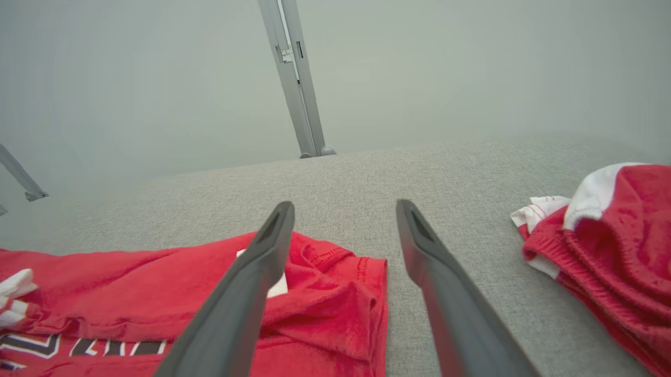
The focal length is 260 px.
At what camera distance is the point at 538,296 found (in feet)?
0.525

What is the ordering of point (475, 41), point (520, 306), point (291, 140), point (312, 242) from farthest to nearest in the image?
1. point (291, 140)
2. point (475, 41)
3. point (312, 242)
4. point (520, 306)

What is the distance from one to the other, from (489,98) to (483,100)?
0.013 meters

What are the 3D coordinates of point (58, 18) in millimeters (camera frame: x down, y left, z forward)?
(-411, 658, 565)

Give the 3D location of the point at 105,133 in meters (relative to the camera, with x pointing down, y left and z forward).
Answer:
(-0.165, 0.674, 0.736)

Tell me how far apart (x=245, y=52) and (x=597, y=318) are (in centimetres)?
68.4

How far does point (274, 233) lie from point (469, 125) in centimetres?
67.1

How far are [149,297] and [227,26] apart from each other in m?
0.584

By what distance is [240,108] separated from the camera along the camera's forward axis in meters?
0.656

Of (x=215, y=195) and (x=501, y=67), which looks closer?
(x=215, y=195)

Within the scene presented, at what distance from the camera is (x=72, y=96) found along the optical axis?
676 mm

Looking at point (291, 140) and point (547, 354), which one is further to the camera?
point (291, 140)

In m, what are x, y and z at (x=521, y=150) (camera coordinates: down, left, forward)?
(-0.049, -0.229, 0.314)

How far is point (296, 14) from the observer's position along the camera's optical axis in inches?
21.26

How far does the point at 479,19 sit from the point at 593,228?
532 millimetres

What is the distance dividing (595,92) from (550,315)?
0.678 meters

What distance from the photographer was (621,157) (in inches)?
10.89

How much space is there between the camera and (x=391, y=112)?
63.6 cm

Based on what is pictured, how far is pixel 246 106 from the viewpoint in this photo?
2.138 ft

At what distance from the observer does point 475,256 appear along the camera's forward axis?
0.190 meters

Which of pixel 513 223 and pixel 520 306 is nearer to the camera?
pixel 520 306

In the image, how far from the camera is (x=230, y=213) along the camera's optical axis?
0.290 metres

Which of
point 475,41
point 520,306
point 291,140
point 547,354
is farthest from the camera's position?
point 291,140
